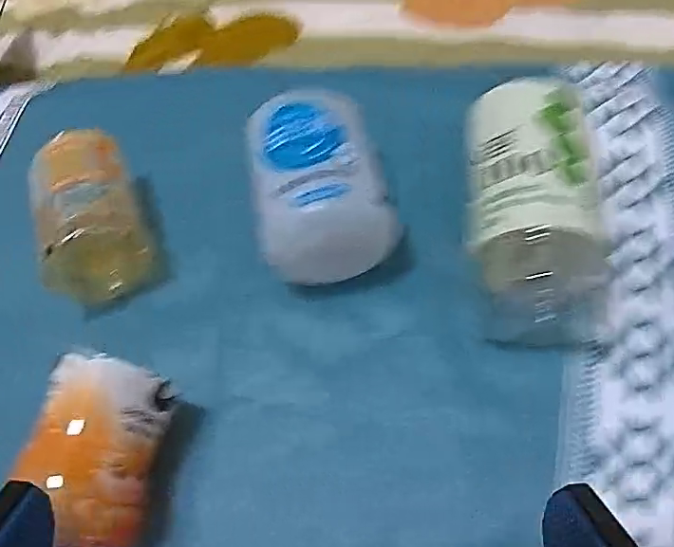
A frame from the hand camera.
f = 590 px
For the log: distance between point (486, 47) and the yellow-orange cup seen at (93, 209)? Tell me briefly. It comes to 49.4 cm.
Let me check the distance from the green-white cup seen at (533, 209) to point (159, 450). Tell me briefly. Roughly 19.7 cm.
please estimate depth for the green-white cup seen at (533, 209)
Tell me briefly. The camera is 21.7 cm from the green-white cup seen at (533, 209).
I need to know: is point (379, 356) over 20 cm from the camera? (Y/N) Y.
I'm trying to figure out if point (35, 329) or the white-blue cup seen at (316, 186) is closer to the camera. Which? Tell me briefly. It looks like the white-blue cup seen at (316, 186) is nearer.
which is deeper point (193, 337) or point (486, 47)
Tell me briefly. Point (486, 47), I'd say.
